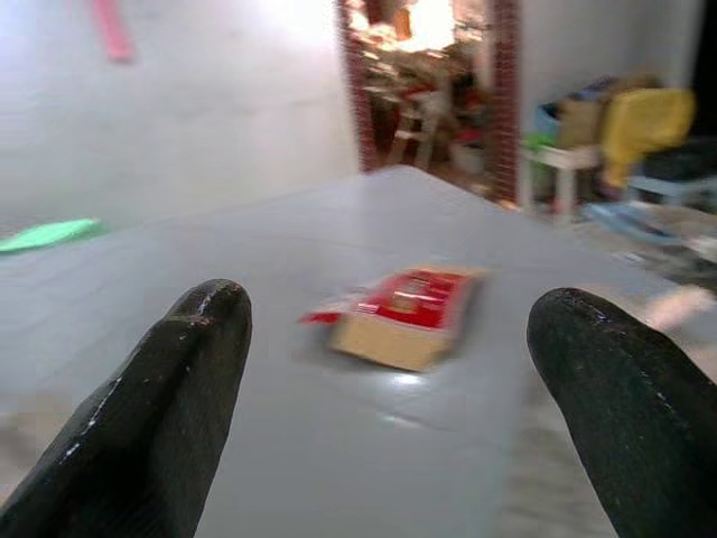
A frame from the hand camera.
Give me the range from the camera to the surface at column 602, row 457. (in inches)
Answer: 3.0 inches.
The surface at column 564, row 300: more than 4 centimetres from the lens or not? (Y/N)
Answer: Y.
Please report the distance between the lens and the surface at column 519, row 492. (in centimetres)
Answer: 21.6 centimetres.
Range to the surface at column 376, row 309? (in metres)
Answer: 0.341 metres.
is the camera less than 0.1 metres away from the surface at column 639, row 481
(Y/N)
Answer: Y.
